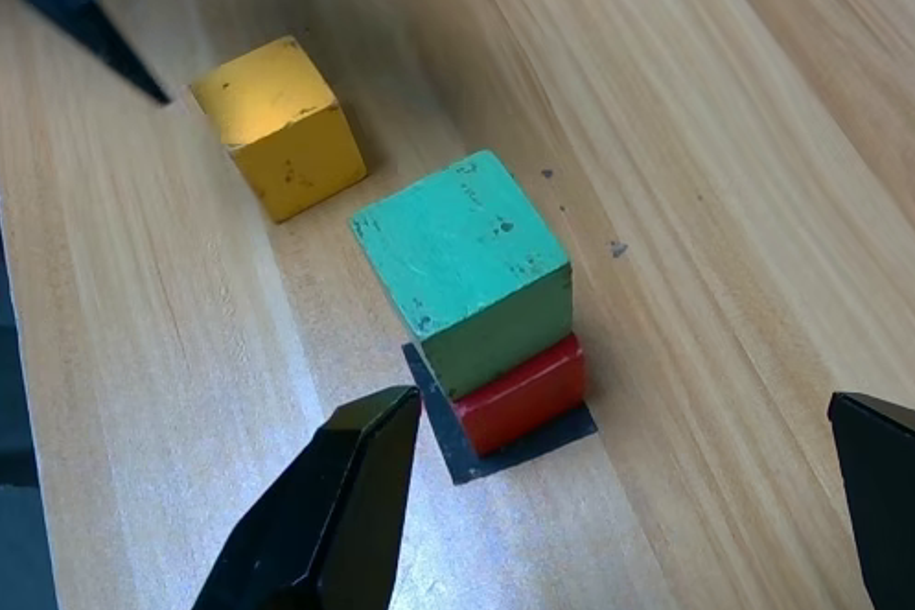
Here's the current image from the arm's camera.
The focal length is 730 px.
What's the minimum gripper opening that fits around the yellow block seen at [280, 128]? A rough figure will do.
About 40 mm.

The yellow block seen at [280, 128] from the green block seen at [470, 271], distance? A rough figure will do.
About 115 mm.

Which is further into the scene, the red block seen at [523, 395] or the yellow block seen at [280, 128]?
The yellow block.

